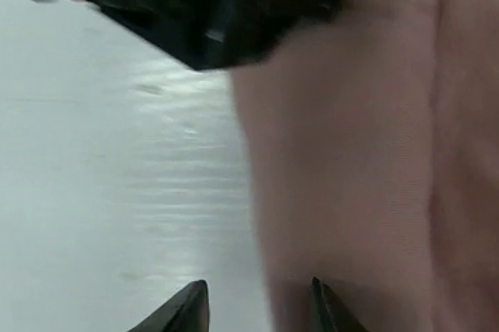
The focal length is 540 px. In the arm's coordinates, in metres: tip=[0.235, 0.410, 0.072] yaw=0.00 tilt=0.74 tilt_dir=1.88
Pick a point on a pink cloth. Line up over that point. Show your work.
Pink cloth: pixel (472, 152)
Spot straight below the gripper: (305, 253)
Error right in the picture ~ 0.057 m
Error up in the picture ~ 0.040 m
Picture right, in the arm's axes = (cos(yaw), sin(yaw)) = (cos(0.00), sin(0.00)) = (1.000, 0.000)
Picture up, in the arm's axes = (-sin(yaw), cos(yaw)) = (0.000, 1.000)
Move = error right * picture right + error up * picture up = 0.057 * (1.000, 0.000) + 0.040 * (0.000, 1.000) = (0.057, 0.040) m
New position = tip + move = (0.235, 0.410) + (0.057, 0.040) = (0.292, 0.450) m
Length of the move = sqrt(0.057**2 + 0.040**2) = 0.070 m
Lined up already (within 0.02 m)? 0.070 >= 0.02, so no
